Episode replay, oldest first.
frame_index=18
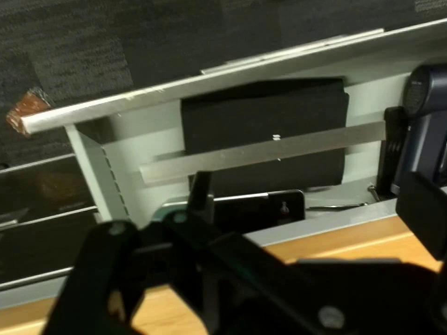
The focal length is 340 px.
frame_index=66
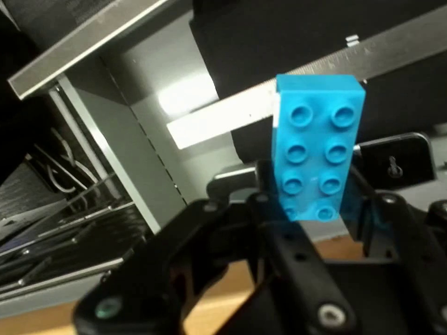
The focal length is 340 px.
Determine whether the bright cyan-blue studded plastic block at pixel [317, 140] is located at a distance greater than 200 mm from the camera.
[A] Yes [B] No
B
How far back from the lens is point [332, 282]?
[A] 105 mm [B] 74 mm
B
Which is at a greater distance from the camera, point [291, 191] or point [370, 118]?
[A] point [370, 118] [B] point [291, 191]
A
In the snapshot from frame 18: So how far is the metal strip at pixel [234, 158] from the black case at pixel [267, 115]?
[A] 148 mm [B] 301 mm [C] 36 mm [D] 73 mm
D
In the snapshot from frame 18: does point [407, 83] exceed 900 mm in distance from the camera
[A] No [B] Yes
A
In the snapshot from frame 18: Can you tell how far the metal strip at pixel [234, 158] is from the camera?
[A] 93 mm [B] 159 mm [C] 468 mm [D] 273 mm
C
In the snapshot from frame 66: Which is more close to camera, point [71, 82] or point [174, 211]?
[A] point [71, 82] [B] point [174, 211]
A
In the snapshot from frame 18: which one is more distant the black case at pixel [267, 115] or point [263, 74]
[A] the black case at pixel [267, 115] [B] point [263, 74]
A
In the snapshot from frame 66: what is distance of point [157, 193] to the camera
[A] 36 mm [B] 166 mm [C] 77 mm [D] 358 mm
D
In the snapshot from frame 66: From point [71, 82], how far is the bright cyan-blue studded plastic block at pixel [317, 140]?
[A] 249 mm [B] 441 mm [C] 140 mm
A
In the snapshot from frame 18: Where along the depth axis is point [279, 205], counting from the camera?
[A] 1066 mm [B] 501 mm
B
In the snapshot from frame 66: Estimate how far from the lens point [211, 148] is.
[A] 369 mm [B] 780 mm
A
